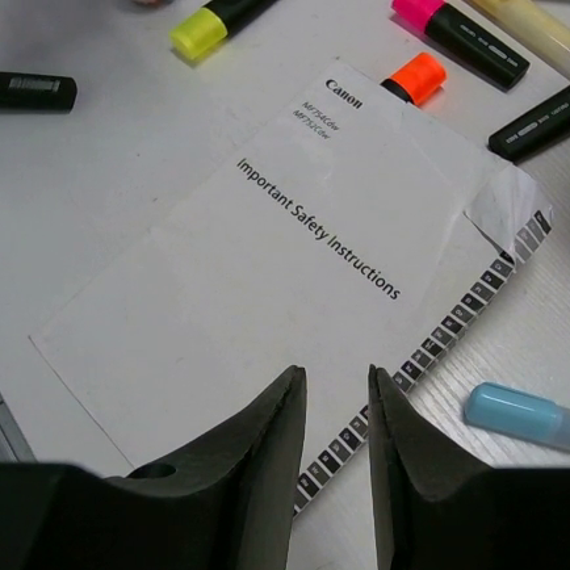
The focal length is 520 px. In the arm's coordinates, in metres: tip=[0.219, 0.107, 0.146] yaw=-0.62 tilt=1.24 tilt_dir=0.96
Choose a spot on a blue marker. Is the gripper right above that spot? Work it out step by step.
Blue marker: pixel (495, 407)
Going straight down, the gripper lands at: (347, 435)
Offset right in the image ≈ 0.076 m
Offset up in the image ≈ 0.015 m
Image right, in the arm's axes = (cos(yaw), sin(yaw)) = (cos(-0.62), sin(-0.62)) = (0.814, -0.581)
Image up, in the arm's axes = (-sin(yaw), cos(yaw)) = (0.581, 0.814)
Move = offset right × image right + offset up × image up = 0.076 × (0.814, -0.581) + 0.015 × (0.581, 0.814) = (0.071, -0.032) m
New position = tip + move = (0.219, 0.107) + (0.071, -0.032) = (0.290, 0.075) m
Distance to move = √(0.071² + (-0.032)²) = 0.078 m
Lined up (within 0.02 m)? 0.078 ≥ 0.02, so no
